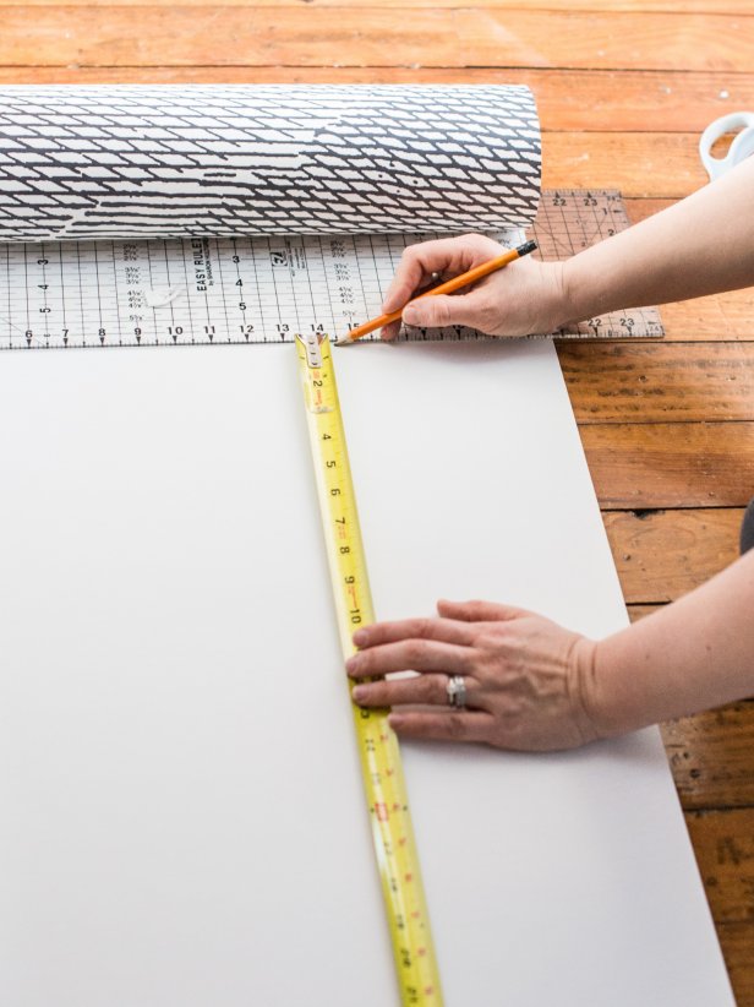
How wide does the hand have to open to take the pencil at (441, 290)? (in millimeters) 6
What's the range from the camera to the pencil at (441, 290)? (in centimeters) 101.4
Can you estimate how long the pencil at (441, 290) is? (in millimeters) 153
